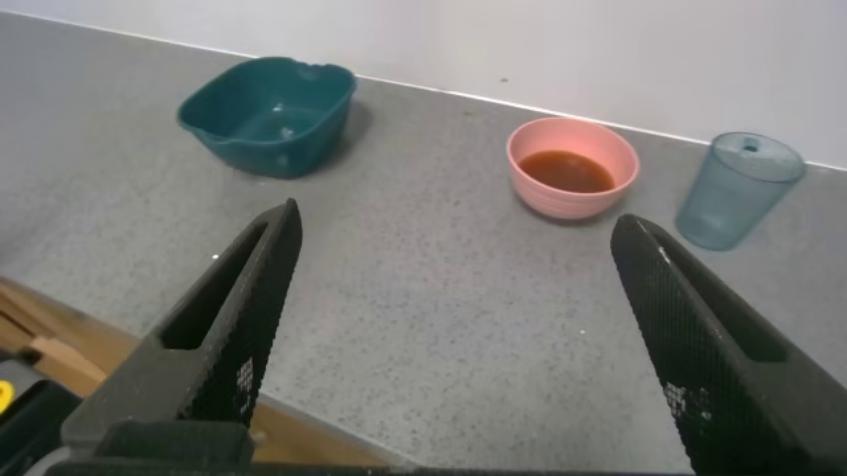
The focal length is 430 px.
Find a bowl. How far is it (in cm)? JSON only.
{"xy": [571, 196], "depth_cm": 44.9}
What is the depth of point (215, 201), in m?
0.563
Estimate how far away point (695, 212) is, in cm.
47.5
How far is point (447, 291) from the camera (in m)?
0.459
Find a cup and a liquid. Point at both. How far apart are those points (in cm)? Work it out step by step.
Cup: pixel (737, 189), depth ≈ 42.2 cm
Liquid: pixel (569, 168), depth ≈ 55.3 cm
Gap in the image plane ≈ 13.0 cm
Depth gap = 55.3 - 42.2 = 13.1 cm
Straight-line distance = sqrt(gap in the image plane^2 + depth gap^2) = sqrt(13.0^2 + 13.1^2) = 18.5 cm
